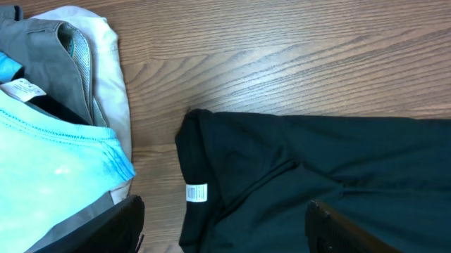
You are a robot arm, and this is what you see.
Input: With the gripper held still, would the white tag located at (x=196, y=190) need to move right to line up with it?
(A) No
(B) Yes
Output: (B)
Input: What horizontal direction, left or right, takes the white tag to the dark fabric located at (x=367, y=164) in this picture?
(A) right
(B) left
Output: (A)
